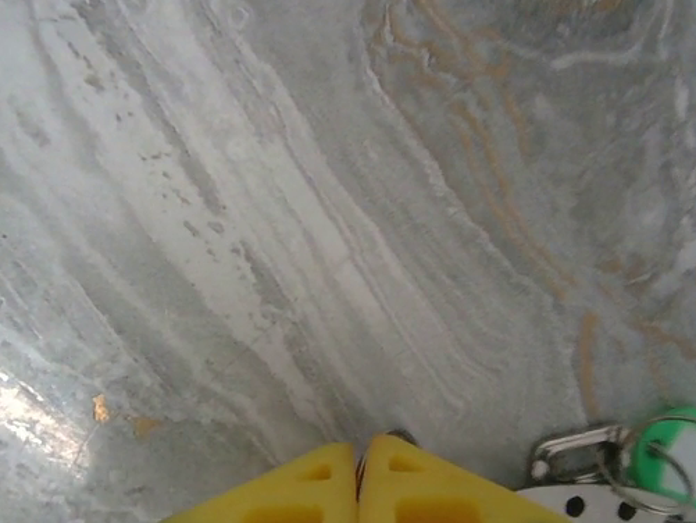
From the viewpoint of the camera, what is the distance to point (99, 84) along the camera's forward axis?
0.088 meters

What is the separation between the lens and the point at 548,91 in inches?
4.08

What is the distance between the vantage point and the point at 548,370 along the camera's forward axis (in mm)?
108

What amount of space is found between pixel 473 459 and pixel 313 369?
1.47 inches

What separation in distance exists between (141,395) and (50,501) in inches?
0.91

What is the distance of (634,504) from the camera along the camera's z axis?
0.374 ft

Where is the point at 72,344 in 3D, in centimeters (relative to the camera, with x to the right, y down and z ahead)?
(-4.6, 1.4, 9.0)

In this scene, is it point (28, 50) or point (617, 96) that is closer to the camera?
point (28, 50)

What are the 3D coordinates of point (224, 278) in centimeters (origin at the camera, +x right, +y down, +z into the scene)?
(-2.1, 0.3, 9.4)

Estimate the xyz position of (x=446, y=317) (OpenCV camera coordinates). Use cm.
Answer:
(1.9, 1.1, 10.3)

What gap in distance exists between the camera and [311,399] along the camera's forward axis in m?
0.099

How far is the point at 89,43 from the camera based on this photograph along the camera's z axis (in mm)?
87

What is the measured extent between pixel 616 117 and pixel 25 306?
0.372ft

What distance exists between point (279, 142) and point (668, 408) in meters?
0.098

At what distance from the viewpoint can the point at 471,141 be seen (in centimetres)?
10.1

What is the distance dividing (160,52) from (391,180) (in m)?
0.045

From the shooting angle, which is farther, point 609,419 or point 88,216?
point 609,419

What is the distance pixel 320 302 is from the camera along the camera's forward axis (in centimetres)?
9.8

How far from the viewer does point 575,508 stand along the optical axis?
0.112 metres

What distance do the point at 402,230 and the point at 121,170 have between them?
0.162ft

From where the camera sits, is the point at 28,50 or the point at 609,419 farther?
the point at 609,419
